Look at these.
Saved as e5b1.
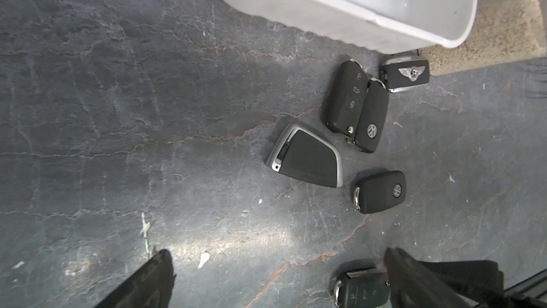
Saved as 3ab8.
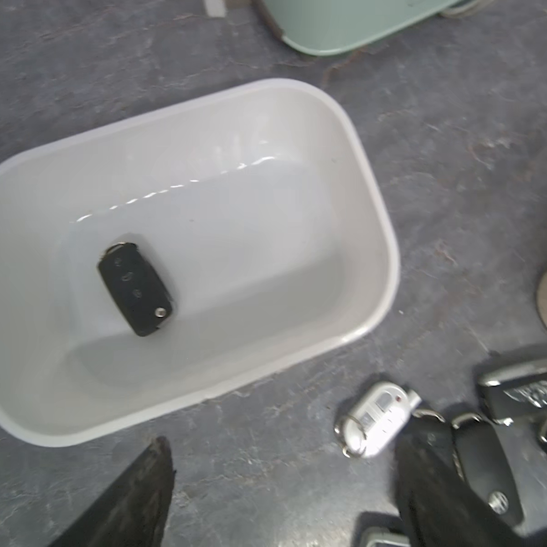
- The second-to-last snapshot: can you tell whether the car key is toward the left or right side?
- Right.
